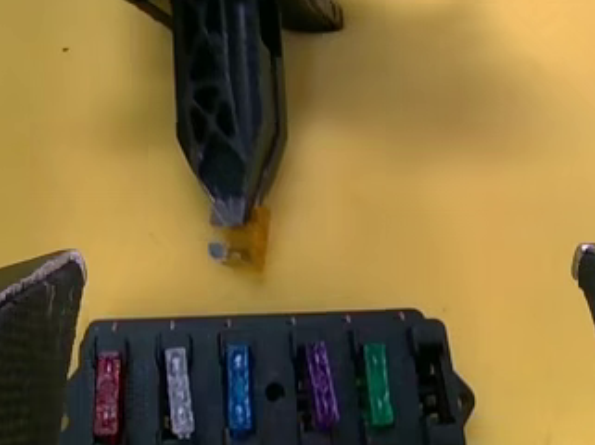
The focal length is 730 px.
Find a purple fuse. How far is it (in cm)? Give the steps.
Pixel: (327, 414)
Opposite edges: (316, 341), (328, 430)
Apparent span = √((328 - 316)² + (430 - 341)²) = 90 px
True span ≈ 2.0 cm
Distance from the camera = focal length · true span / apparent span = 730 · 2.0 / 90 = 16.2 cm
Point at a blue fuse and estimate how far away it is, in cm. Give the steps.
Pixel: (240, 410)
Opposite edges: (240, 345), (240, 436)
Apparent span = 436 - 345 = 91 px
True span ≈ 2.0 cm
Distance from the camera = focal length · true span / apparent span = 730 · 2.0 / 91 = 16.0 cm
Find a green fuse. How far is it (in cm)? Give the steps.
Pixel: (375, 351)
Opposite edges: (375, 343), (382, 428)
Apparent span = √((382 - 375)² + (428 - 343)²) = 85 px
True span ≈ 2.0 cm
Distance from the camera = focal length · true span / apparent span = 730 · 2.0 / 85 = 17.2 cm
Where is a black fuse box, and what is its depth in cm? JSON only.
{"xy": [280, 414], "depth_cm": 16.6}
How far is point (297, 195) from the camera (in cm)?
22.1
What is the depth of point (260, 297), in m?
0.206
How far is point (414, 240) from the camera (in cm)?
21.8
